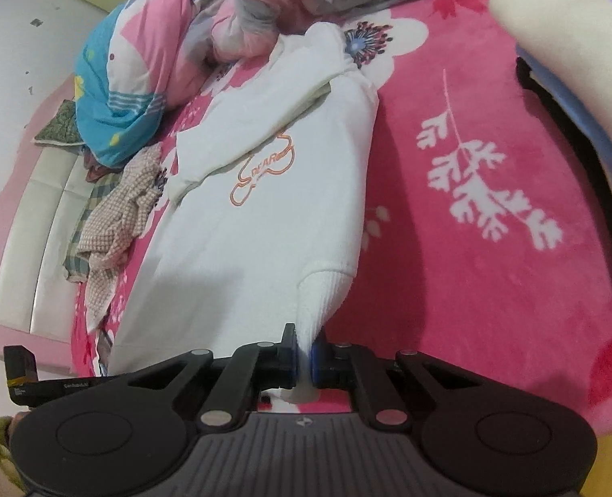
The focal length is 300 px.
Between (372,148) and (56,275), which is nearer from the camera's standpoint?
(372,148)

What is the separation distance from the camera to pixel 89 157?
3.310ft

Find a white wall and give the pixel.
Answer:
(32, 48)

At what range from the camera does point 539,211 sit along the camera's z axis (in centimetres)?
18.0

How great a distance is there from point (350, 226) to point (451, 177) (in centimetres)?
13.6

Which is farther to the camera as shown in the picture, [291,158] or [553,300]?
[291,158]

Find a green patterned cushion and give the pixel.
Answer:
(60, 128)

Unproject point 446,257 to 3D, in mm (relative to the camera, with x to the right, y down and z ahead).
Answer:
(112, 6, 222)

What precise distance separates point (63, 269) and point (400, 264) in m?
1.255

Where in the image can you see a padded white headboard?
[36, 241]

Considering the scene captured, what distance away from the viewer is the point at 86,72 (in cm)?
68.0

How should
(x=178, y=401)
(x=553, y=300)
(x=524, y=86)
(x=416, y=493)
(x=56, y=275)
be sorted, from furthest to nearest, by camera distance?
1. (x=56, y=275)
2. (x=524, y=86)
3. (x=553, y=300)
4. (x=178, y=401)
5. (x=416, y=493)

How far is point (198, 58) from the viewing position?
0.667m

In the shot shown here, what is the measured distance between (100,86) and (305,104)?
0.806 meters

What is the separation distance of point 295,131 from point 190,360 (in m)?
0.368

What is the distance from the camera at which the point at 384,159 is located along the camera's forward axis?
0.292m

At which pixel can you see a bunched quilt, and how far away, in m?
(118, 88), 0.656 m

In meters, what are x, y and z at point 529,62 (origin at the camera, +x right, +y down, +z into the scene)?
(0.179, -0.154, 0.157)

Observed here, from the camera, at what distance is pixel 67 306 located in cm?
88.9

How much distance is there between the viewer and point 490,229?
204mm

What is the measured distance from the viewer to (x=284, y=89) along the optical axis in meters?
0.422
